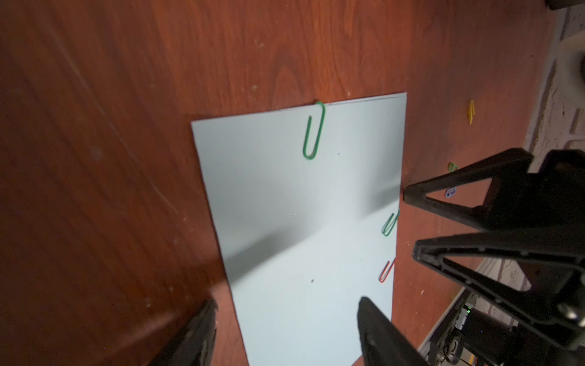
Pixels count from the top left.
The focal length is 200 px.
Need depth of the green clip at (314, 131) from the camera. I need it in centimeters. Maybe 10.8 cm.
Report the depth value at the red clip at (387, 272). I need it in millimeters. The red clip at (387, 272) sits about 187 mm away.
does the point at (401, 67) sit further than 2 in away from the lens Yes
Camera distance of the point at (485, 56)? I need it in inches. It's about 8.6 in away.
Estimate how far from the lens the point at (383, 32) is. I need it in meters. It's roughly 0.122 m from the lens.
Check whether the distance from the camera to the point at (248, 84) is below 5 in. Yes
